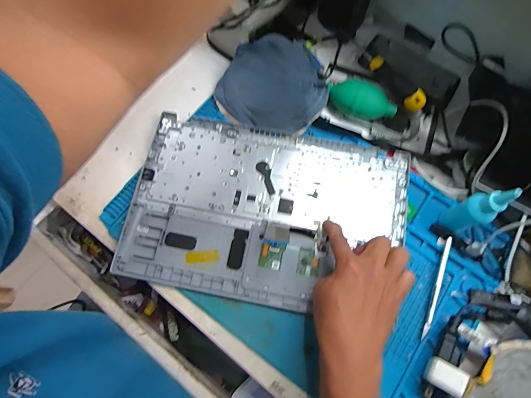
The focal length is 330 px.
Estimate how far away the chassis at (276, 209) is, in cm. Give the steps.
Opposite edges: (133, 192), (404, 240)
Physical span ≈ 37.0 cm
Apparent span = √((404 - 133)² + (240 - 192)²) = 275 px
Depth = focal length · physical span / apparent span = 330 · 37.0 / 275 = 44.4 cm
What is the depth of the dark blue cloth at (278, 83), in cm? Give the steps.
Opposite edges: (213, 92), (328, 92)
Physical span ≈ 17.3 cm
Apparent span = 328 - 213 = 115 px
Depth = focal length · physical span / apparent span = 330 · 17.3 / 115 = 49.6 cm
